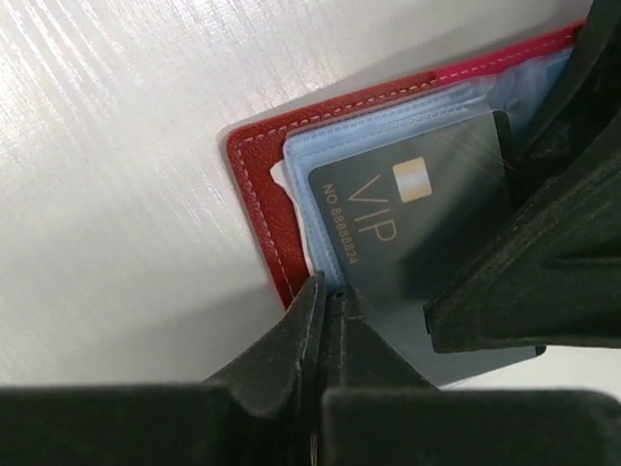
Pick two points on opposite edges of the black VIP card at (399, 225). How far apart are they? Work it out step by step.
Real size ≈ 5.0 cm
Opposite edges: (334, 247), (507, 189)
Apparent size = √((507 − 334)² + (247 − 189)²) = 182 px
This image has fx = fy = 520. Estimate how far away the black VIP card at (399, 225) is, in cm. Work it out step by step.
Distance from the camera = focal length × real size ÷ apparent size = 520 × 5.0 ÷ 182 = 14.3 cm
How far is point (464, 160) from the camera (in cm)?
14.1
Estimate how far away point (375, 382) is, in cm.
7.8
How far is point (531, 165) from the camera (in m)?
0.14
